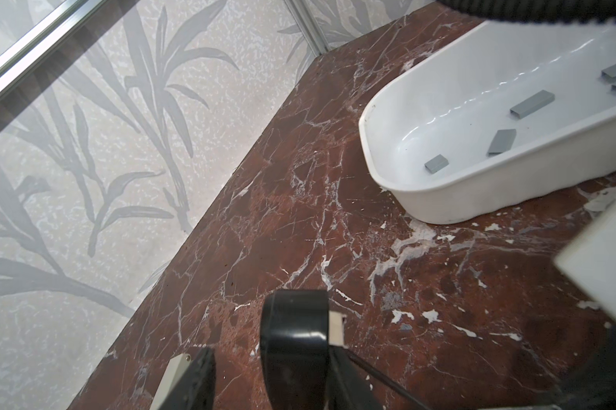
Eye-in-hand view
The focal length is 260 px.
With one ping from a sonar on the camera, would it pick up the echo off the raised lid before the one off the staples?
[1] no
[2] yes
[2] yes
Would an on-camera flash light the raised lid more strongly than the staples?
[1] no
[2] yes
[2] yes
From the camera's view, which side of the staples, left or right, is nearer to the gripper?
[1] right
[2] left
[2] left
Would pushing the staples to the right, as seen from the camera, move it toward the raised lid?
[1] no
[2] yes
[1] no
